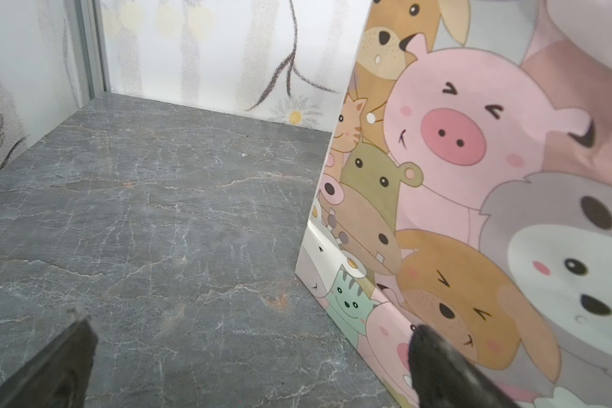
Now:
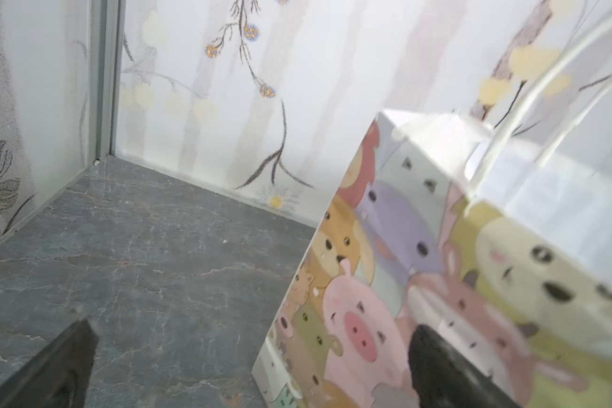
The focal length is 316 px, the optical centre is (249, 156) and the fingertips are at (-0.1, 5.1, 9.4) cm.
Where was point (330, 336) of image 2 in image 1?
[399, 166]
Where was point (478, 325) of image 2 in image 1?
out of view
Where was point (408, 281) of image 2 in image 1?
out of view
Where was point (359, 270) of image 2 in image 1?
[442, 35]
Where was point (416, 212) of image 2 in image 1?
out of view
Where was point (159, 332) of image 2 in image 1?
[180, 244]
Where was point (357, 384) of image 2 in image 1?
[453, 209]
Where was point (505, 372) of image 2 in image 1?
out of view
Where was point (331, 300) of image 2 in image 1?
[398, 114]
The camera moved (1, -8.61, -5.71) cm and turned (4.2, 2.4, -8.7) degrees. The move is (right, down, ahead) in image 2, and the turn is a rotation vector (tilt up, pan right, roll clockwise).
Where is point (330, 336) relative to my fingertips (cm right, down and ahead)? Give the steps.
Same point in image 1: (399, 166)
Lens distortion: small, but non-square pixels can throw off triangulation
Depth: about 21.1 cm
Right of the camera: about 5.3 cm
Down from the camera: about 11.2 cm
From the fingertips = (right, down, depth) - fingertips = (5.3, 11.2, 21.1) - (-0.1, 5.1, 9.4) = (5.4, 6.1, 11.7) cm
Between the fingers? no
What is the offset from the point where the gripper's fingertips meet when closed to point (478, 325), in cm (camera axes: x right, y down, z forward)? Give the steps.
Same point in image 1: out of view, so can't triangulate
Depth: about 12.7 cm
Right of the camera: about 9.2 cm
Down from the camera: about 6.4 cm
From the fingertips = (right, down, depth) - fingertips = (9.2, 6.4, 12.7) - (-0.1, 5.1, 9.4) = (9.3, 1.3, 3.3) cm
Between the fingers? no
